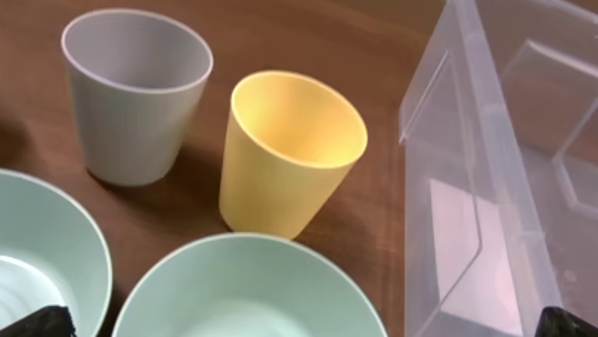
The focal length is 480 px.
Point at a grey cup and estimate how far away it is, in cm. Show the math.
Location: (139, 61)
Edges: (129, 9), (160, 176)
Apparent size = √((160 - 129)² + (176 - 9)²) = 170 px
Actual size ≈ 9.9 cm
Distance = focal length · actual size / apparent size = 480 · 9.9 / 170 = 28.0 cm
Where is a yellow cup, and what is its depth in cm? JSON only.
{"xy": [297, 135], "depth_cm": 30.1}
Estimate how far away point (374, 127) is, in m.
0.424
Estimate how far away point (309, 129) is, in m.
0.296
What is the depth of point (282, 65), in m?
0.450
